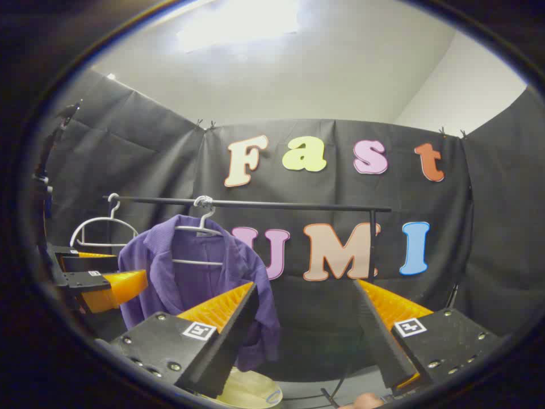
Determine whether pixel (x=186, y=120) or pixel (x=397, y=162) is closer to the camera.
Pixel (x=397, y=162)
what is distance between pixel (x=316, y=155) and pixel (x=261, y=174)
~31.5 cm
Pixel (x=261, y=174): less than 57 cm from camera?
No
Which object has the greater depth, pixel (x=256, y=97) or pixel (x=302, y=288)?
Pixel (x=256, y=97)
What's the camera depth reading for pixel (x=440, y=187)?
~64.2 cm
i need the depth for pixel (x=316, y=155)
~90.5 cm
distance from pixel (x=302, y=288) to pixel (x=397, y=162)?
~87.8 cm
